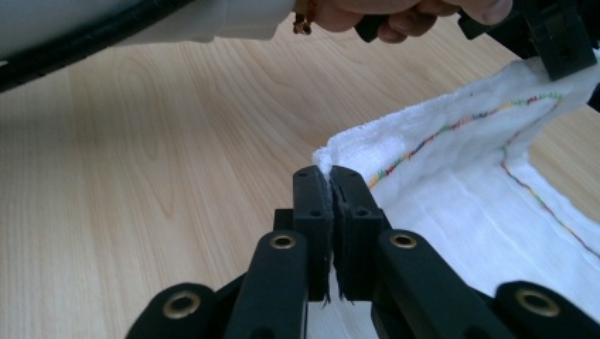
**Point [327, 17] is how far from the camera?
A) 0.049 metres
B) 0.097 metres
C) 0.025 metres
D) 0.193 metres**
D)

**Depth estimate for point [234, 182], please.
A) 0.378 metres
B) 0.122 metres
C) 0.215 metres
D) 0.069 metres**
C)

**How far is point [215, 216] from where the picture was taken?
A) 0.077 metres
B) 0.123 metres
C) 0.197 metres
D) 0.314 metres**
C)

